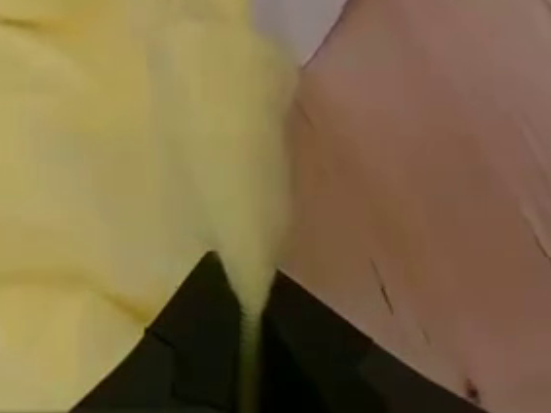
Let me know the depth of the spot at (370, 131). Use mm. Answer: That's 218 mm.
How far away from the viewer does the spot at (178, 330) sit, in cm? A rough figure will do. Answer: It's 8 cm away.
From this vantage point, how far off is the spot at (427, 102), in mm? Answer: 214 mm.
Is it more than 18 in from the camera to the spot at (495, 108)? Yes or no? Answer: no
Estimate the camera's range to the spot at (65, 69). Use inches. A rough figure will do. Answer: Estimated at 8 in.
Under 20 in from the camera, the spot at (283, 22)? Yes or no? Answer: yes
